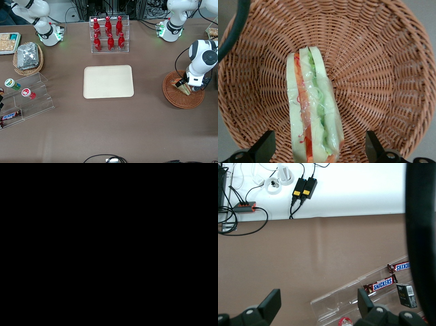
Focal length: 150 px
1. what depth is the round reddish-brown wicker basket at pixel [383, 66] at
It's about 8.9 in away.
2. what depth is point [330, 97] at
It's about 6.9 in away.
3. what depth is point [296, 7] at
It's about 8.6 in away.
